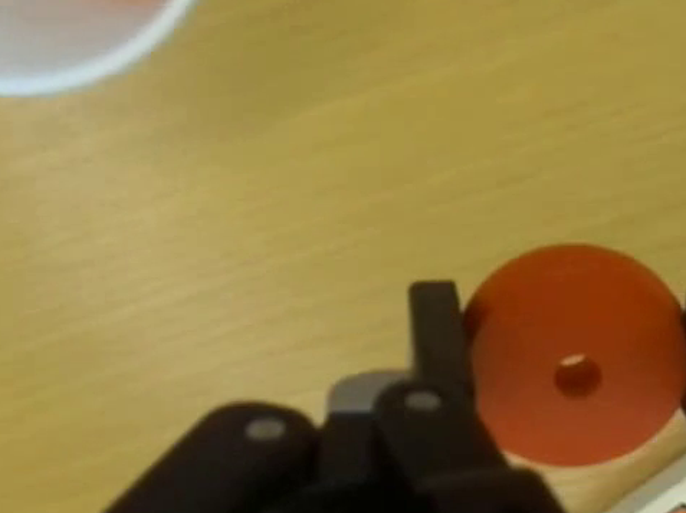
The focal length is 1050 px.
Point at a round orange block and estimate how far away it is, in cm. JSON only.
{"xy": [570, 313], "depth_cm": 15.5}
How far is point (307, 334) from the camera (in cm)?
35.0
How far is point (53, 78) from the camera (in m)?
0.200
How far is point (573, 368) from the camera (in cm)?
16.0
